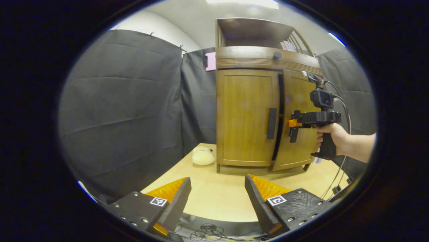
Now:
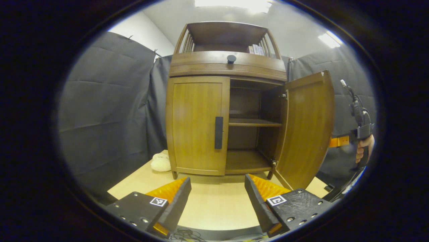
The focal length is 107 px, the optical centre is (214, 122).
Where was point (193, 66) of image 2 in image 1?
[241, 60]
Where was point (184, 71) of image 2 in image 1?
[233, 64]
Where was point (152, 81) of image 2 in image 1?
[184, 75]
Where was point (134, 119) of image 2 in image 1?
[169, 114]
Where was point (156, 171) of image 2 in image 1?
[196, 165]
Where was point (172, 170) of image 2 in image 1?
[217, 163]
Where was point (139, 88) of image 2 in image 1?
[172, 83]
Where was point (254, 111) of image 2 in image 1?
hidden
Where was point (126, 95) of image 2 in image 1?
[159, 90]
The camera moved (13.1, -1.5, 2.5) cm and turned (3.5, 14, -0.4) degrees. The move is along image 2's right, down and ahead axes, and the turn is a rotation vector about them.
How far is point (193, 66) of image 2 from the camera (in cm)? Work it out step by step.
In image 1: (241, 60)
Lens distortion: too large to triangulate
Depth by eye ≈ 47.0 cm
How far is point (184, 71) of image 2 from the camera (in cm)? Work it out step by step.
In image 1: (233, 64)
Lens distortion: too large to triangulate
Depth by eye ≈ 47.4 cm
